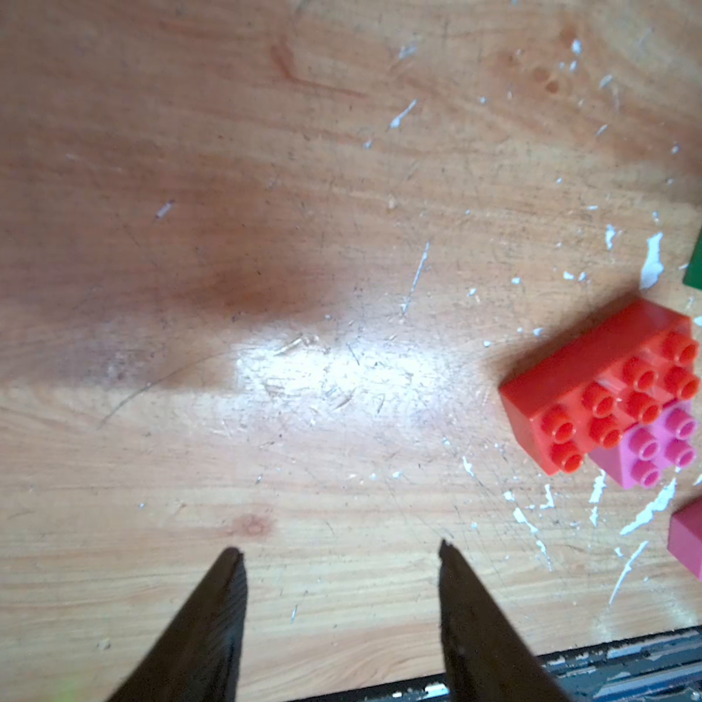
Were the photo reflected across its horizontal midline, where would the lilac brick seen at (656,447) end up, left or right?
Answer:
right
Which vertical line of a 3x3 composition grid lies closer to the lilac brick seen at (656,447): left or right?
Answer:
right
